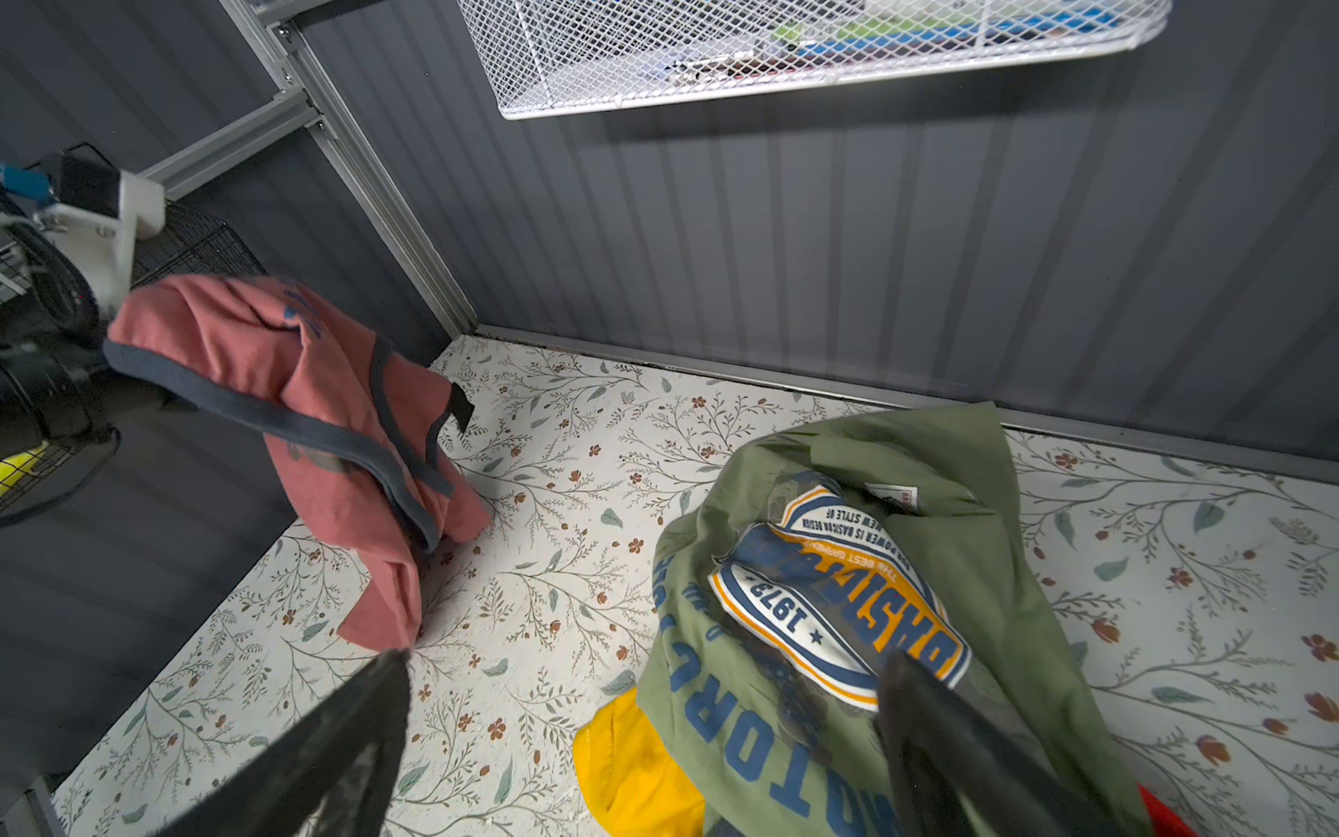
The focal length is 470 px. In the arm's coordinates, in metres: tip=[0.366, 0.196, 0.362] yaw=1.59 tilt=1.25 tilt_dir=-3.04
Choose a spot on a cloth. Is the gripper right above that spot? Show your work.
Cloth: pixel (244, 344)
Going straight down, the gripper lands at: (738, 803)
Gap right in the image: about -0.265 m
Gap up in the image: about 0.209 m
Image right, in the arm's axes = (cos(yaw), sin(yaw)) = (cos(1.59), sin(1.59)) = (-0.019, 1.000)
Image up, in the arm's axes = (-sin(yaw), cos(yaw)) = (-1.000, -0.019)
Move = gap right * image right + gap up * image up = -0.265 * (-0.019, 1.000) + 0.209 * (-1.000, -0.019) = (-0.204, -0.269) m
Goal = tip + move = (0.366, 0.196) + (-0.204, -0.269) = (0.162, -0.073) m
Length of the move = sqrt((-0.204)^2 + (-0.269)^2) = 0.338 m
Lined up (within 0.02 m)? 0.338 >= 0.02, so no
